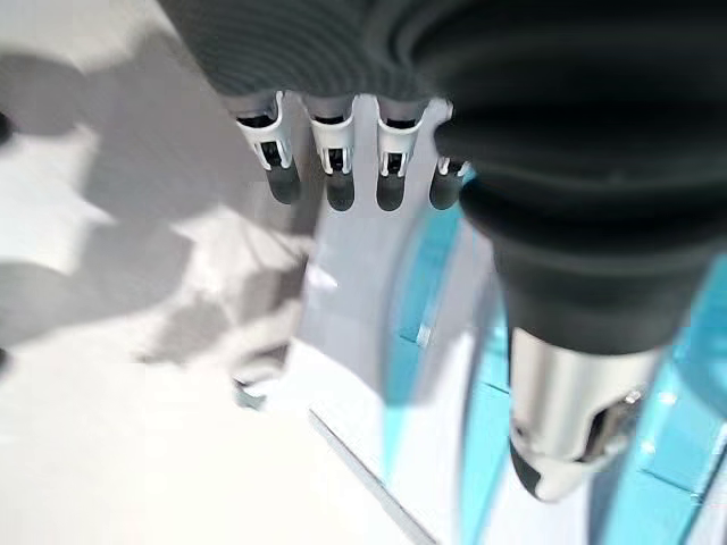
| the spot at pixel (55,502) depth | 23 in |
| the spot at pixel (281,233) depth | 28 in |
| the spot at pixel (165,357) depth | 25 in |
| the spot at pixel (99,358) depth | 23 in |
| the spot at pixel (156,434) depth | 26 in |
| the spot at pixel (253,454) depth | 32 in |
